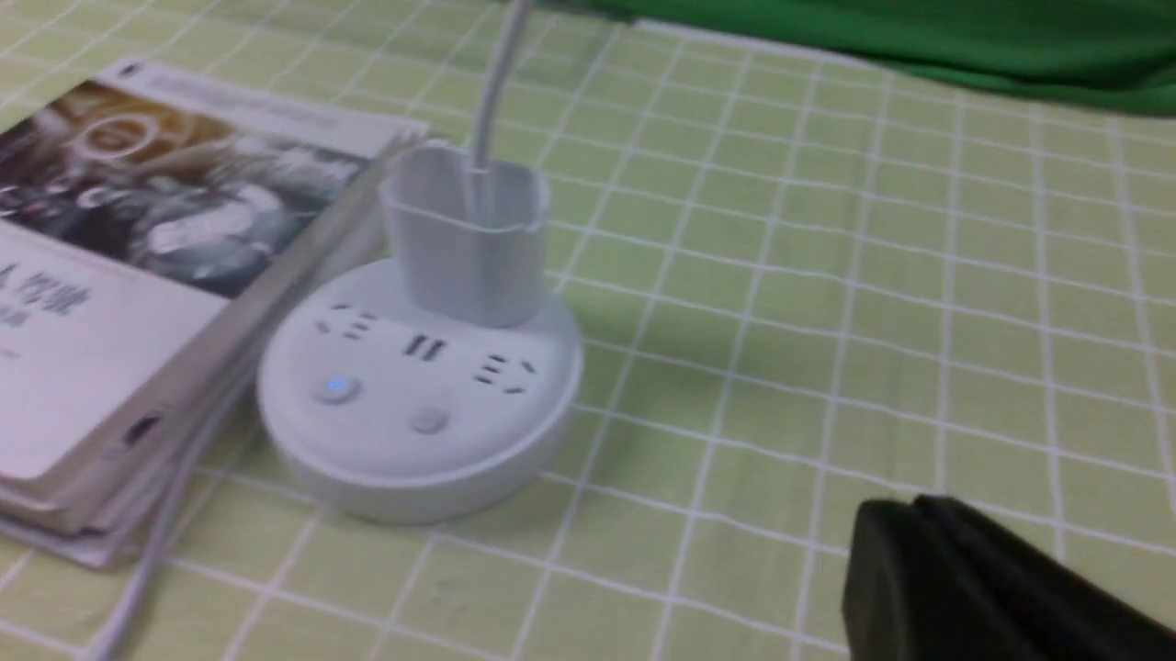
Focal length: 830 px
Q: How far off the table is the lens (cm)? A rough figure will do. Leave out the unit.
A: 30
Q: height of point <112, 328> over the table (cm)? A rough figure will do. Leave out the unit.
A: 4
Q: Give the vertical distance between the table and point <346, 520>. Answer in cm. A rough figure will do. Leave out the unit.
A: 0
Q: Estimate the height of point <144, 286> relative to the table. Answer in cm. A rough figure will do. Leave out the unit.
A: 4
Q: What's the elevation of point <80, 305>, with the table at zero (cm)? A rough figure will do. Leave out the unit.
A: 4
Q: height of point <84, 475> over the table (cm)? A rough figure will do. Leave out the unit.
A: 3
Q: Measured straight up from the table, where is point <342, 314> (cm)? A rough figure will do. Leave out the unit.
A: 3
